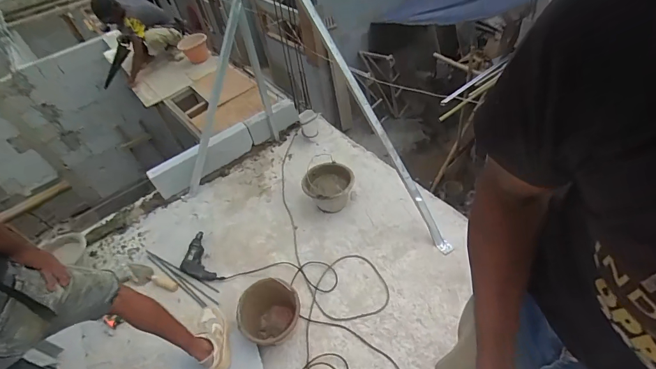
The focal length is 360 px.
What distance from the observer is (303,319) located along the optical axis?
141.7 centimetres

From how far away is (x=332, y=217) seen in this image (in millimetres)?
1783

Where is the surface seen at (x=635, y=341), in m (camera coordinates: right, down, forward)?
(0.243, 0.124, 0.287)

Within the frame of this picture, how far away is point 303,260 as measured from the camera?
5.298ft

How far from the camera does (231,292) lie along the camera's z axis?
157.4 centimetres

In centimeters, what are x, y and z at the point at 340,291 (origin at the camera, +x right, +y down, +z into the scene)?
(5.2, 44.4, 150.5)

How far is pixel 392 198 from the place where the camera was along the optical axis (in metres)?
1.777

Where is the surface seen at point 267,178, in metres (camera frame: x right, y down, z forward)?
(-0.335, -0.033, 1.992)

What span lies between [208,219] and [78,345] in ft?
2.375

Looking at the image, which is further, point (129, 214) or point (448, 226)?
point (129, 214)

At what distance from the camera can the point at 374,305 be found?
144.3cm

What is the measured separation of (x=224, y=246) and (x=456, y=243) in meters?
1.048

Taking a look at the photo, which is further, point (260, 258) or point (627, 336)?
point (260, 258)

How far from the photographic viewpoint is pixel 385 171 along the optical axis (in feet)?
6.206

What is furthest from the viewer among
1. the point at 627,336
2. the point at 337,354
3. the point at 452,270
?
the point at 452,270

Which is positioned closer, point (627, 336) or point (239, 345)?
point (627, 336)

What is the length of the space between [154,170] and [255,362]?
3.664ft

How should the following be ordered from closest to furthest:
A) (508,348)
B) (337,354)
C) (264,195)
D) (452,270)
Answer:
(508,348)
(337,354)
(452,270)
(264,195)

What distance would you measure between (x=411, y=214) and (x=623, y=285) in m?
1.441

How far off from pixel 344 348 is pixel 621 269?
1.240 m

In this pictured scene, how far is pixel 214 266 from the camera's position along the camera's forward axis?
5.330 feet

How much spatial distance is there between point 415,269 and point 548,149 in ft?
4.413

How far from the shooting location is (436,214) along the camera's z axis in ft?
5.572
